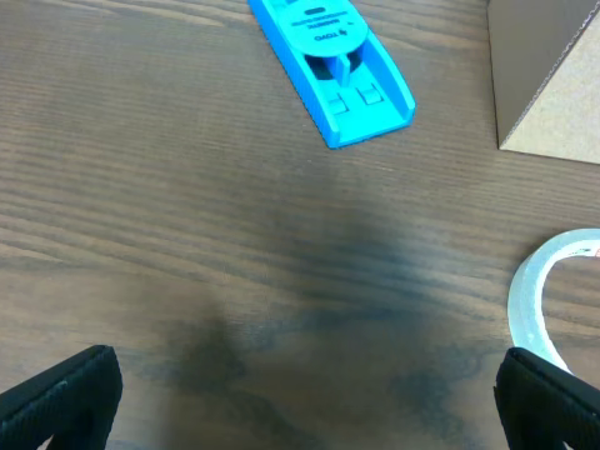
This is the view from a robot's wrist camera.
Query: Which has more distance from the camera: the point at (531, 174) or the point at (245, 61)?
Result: Of the point at (245, 61) and the point at (531, 174), the more remote from the camera is the point at (245, 61).
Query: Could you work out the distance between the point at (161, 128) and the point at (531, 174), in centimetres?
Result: The Euclidean distance from the point at (161, 128) to the point at (531, 174) measures 20.7 cm.
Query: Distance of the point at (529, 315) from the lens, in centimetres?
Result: The scene depth at the point at (529, 315) is 16.9 cm.
